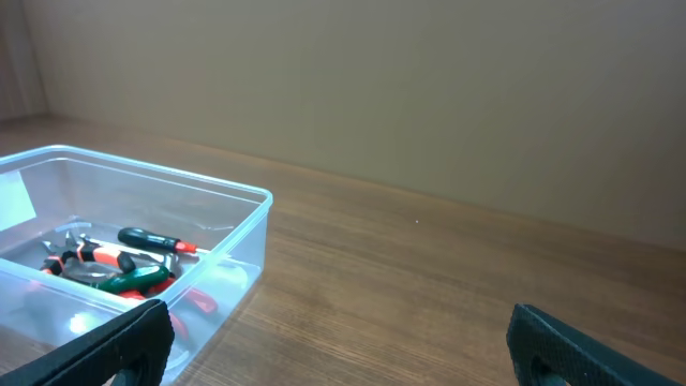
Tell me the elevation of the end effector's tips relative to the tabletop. 0.197m
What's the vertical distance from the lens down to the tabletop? 0.270m
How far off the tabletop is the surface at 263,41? 0.225m
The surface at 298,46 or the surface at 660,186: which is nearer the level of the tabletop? the surface at 660,186
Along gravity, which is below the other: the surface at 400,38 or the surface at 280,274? the surface at 280,274
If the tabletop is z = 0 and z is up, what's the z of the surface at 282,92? 0.140m
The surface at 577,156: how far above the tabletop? 0.116m
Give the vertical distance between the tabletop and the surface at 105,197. 0.044m
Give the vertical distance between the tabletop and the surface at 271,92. 0.137m
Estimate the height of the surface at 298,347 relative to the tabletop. 0.000m
